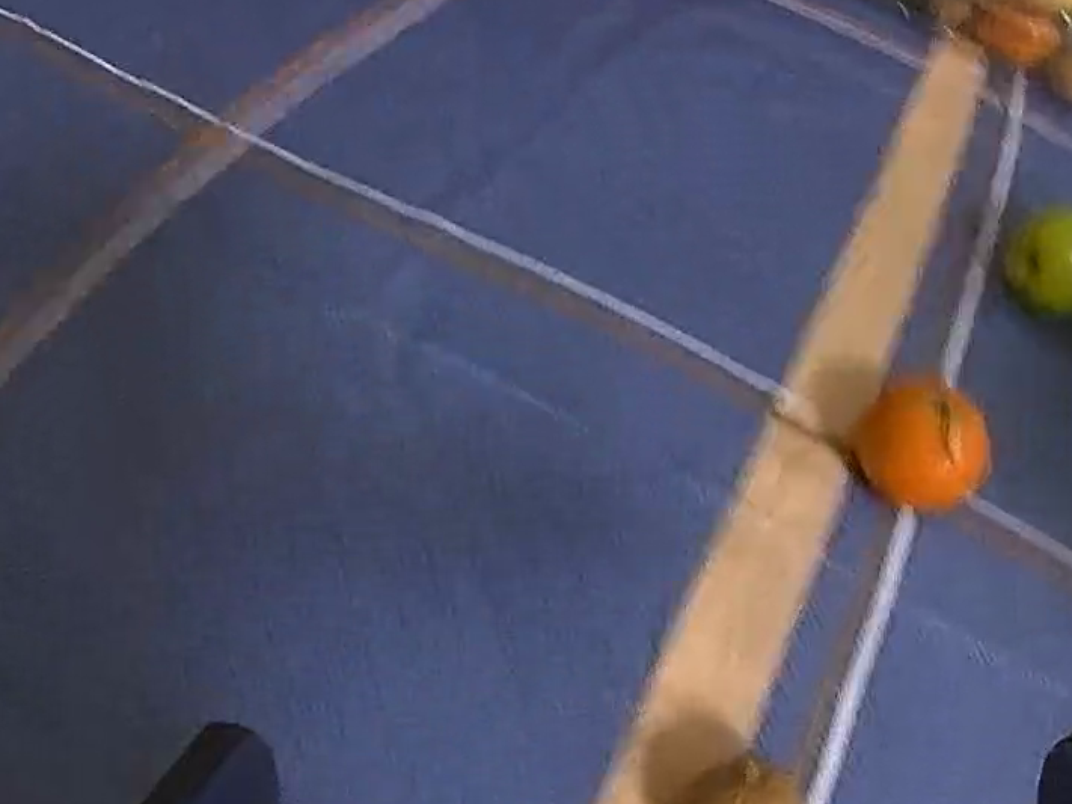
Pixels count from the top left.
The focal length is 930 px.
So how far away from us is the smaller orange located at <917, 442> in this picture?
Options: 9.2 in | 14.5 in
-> 9.2 in
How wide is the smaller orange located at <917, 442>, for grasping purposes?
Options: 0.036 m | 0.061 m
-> 0.036 m
